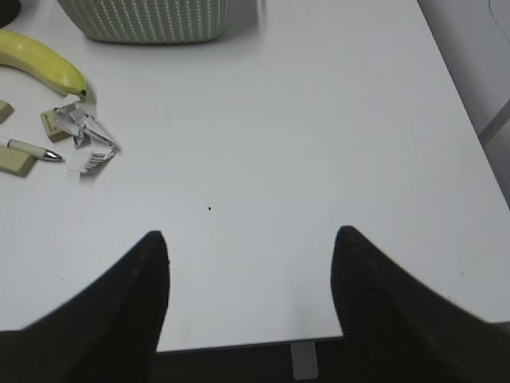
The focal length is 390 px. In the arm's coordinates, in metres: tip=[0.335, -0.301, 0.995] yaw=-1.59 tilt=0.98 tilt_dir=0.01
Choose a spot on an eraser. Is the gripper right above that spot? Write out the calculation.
Eraser: at (17, 163)
Spot straight below the gripper: (260, 358)
Error right in the picture ~ -0.224 m
Error up in the picture ~ 0.168 m
Picture right, in the arm's axes = (cos(yaw), sin(yaw)) = (cos(-1.59), sin(-1.59)) = (-0.019, -1.000)
Picture up, in the arm's axes = (-sin(yaw), cos(yaw)) = (1.000, -0.019)
Move = error right * picture right + error up * picture up = -0.224 * (-0.019, -1.000) + 0.168 * (1.000, -0.019) = (0.172, 0.221) m
Goal = tip + move = (0.335, -0.301) + (0.172, 0.221) = (0.507, -0.080) m
Length of the move = sqrt(0.172**2 + 0.221**2) = 0.280 m
Lined up (within 0.02 m)? 0.280 >= 0.02, so no
